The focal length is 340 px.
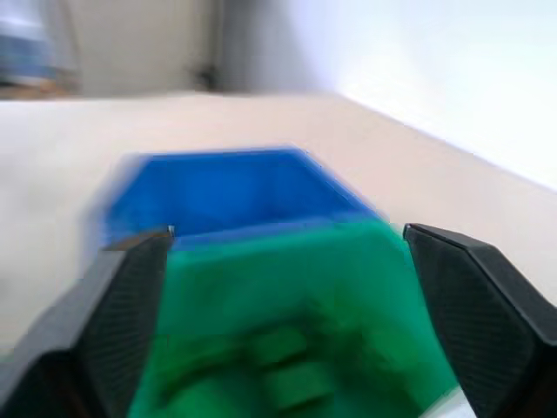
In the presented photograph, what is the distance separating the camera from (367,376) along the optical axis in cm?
19.5

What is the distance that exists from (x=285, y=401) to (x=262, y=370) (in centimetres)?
2.1

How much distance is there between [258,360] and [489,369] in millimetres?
149

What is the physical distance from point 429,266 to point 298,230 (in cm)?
11.7

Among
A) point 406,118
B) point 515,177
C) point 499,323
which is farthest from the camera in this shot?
point 406,118

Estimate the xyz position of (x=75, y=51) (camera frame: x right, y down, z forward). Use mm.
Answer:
(-537, -422, 922)

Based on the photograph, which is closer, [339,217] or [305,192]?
[339,217]

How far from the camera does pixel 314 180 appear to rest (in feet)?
0.906

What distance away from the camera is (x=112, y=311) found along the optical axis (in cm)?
6.2

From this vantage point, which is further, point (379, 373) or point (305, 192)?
point (305, 192)

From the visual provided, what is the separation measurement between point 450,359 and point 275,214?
25.1 cm

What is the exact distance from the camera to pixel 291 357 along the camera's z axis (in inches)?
7.83

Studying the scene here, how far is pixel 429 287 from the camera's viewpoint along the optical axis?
8.8cm

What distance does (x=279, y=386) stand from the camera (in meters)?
0.183

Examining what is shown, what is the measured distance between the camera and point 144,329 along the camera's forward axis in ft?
0.252

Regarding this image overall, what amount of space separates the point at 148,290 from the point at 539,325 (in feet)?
0.255

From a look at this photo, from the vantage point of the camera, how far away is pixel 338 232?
209 mm

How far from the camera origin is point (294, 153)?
0.997 ft

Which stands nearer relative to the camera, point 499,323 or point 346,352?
point 499,323

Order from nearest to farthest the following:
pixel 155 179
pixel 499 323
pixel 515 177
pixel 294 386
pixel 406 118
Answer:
pixel 499 323
pixel 294 386
pixel 155 179
pixel 515 177
pixel 406 118

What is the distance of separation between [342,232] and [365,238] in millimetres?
18

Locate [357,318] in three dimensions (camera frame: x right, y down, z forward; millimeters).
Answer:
(52, 69, 214)

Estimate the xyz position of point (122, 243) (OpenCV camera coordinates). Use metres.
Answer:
(-0.034, 0.008, 0.078)
